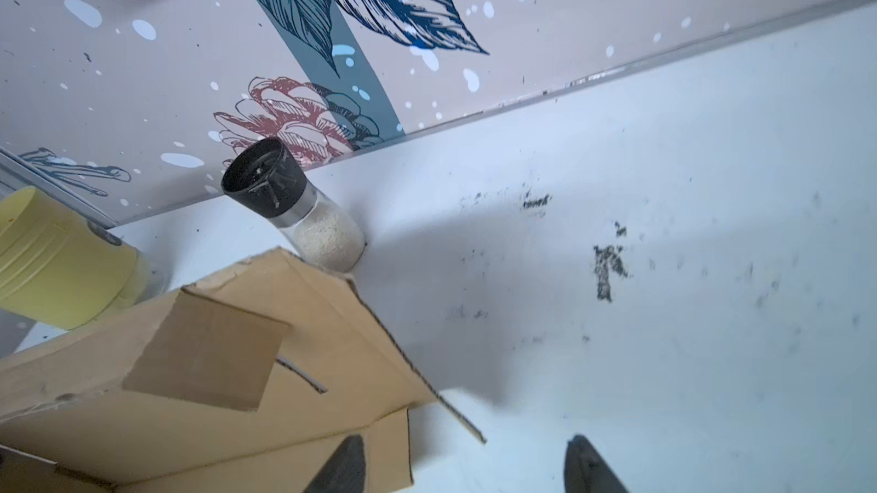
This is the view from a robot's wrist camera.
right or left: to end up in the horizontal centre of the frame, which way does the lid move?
right
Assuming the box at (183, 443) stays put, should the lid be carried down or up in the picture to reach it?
down
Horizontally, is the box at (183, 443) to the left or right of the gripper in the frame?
left
